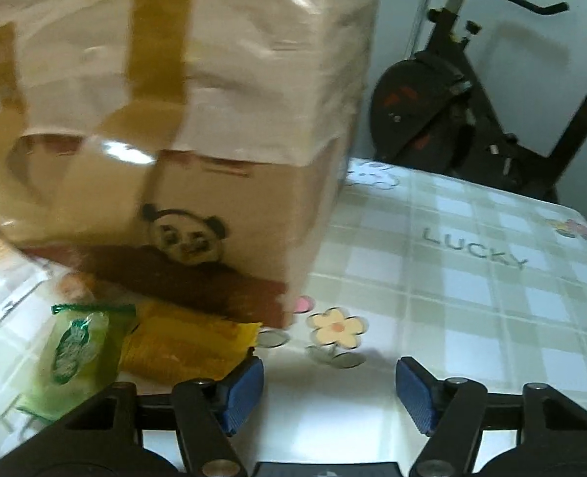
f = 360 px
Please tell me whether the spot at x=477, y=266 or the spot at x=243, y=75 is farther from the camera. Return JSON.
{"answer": "spot at x=477, y=266"}
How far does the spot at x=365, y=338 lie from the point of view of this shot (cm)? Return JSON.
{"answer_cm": 18.5}
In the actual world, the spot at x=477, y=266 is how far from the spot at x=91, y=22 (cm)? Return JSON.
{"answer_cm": 27.5}
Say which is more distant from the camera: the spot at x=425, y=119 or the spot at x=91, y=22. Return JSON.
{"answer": "spot at x=425, y=119"}
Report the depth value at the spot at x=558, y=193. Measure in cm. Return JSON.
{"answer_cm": 98.8}
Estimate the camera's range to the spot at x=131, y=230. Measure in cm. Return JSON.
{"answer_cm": 17.2}
